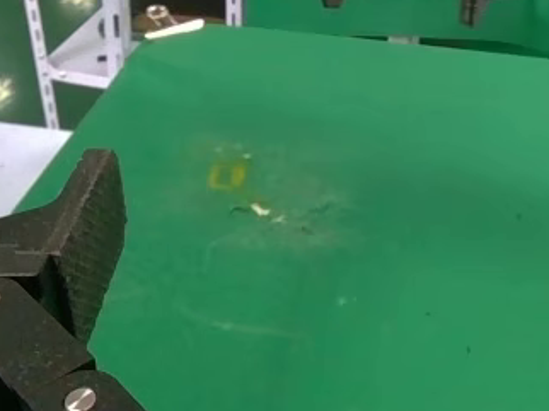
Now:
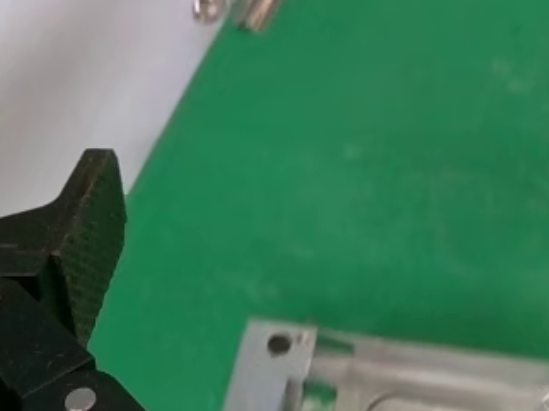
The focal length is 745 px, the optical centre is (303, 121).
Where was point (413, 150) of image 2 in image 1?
out of view
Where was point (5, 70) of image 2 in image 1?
out of view
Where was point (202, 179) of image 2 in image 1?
out of view
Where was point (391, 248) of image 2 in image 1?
out of view
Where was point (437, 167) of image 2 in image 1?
out of view
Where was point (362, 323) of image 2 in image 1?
out of view
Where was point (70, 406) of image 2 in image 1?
on the gripper
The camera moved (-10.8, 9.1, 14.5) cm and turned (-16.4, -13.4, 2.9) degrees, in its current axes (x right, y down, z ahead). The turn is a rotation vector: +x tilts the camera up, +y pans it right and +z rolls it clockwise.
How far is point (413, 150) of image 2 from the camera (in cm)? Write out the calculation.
Same point in image 1: out of view, so can't triangulate
Estimated depth ≈ 31.5 cm
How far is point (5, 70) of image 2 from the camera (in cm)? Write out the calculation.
Same point in image 1: out of view, so can't triangulate
Estimated depth ≈ 49.3 cm
